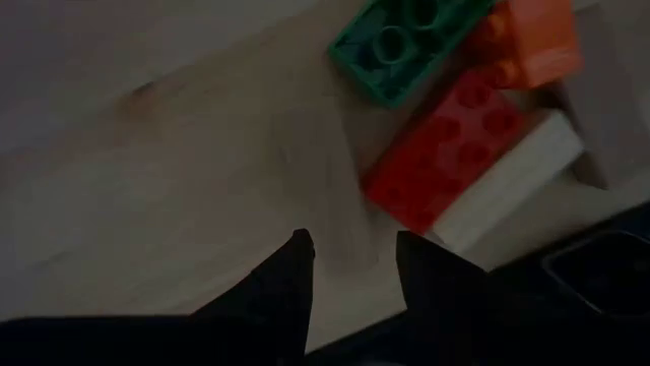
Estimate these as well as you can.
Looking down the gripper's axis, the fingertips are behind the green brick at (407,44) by 29 mm.
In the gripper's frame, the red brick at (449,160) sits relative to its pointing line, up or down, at 20 mm up.
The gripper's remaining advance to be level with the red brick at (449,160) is 30 mm.
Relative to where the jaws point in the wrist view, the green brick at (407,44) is 63 mm up.
